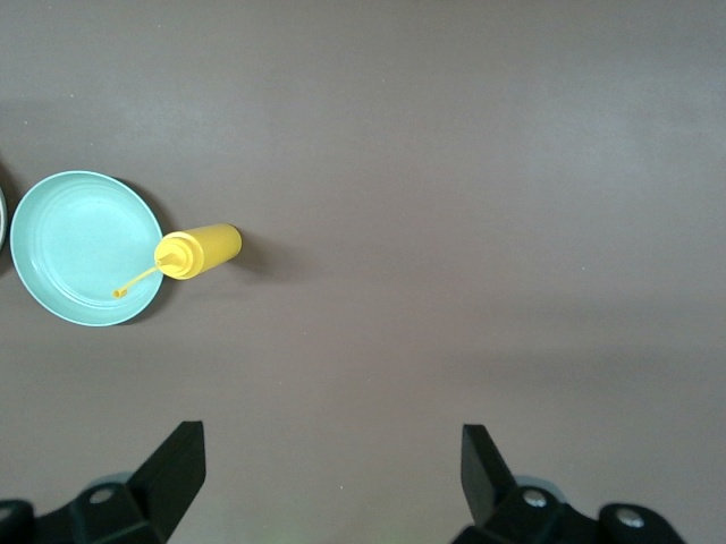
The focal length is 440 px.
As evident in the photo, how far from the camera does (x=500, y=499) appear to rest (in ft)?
0.362

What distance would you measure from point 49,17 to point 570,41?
2.030 ft

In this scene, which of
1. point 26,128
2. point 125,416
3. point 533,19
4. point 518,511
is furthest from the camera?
point 125,416

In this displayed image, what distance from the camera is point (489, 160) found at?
0.536 m

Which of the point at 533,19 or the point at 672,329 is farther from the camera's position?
the point at 672,329

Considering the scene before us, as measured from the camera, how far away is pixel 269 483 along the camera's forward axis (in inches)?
24.78

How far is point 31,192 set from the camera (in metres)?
0.536

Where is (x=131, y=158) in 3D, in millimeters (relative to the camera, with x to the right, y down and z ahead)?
(-297, -147, 550)

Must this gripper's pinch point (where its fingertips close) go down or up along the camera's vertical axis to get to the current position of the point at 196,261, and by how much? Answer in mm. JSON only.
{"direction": "up", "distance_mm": 72}

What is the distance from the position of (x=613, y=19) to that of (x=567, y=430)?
517mm

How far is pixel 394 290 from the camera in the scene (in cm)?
56.9

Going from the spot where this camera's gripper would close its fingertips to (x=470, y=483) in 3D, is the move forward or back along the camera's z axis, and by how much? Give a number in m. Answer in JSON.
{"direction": "back", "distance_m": 0.028}

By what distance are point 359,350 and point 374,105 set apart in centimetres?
31.1

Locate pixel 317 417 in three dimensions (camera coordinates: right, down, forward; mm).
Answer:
(-68, 199, 607)

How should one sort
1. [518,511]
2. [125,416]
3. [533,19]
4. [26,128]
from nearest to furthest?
[518,511] < [533,19] < [26,128] < [125,416]

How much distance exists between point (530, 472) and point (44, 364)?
696 millimetres

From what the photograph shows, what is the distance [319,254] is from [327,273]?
2.7 centimetres

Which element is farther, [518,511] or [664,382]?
[664,382]

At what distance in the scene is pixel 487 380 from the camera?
1.928 ft

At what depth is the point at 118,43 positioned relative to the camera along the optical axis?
525 millimetres

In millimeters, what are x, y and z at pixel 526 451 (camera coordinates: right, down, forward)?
(223, 247, 605)

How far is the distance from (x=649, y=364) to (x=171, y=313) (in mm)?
639

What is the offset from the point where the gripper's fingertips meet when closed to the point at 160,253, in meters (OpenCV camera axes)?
(-0.185, -0.080, 0.254)

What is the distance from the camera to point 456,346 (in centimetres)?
58.0

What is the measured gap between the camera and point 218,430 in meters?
0.616

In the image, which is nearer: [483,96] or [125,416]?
[483,96]

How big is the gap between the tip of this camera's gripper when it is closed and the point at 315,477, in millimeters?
519
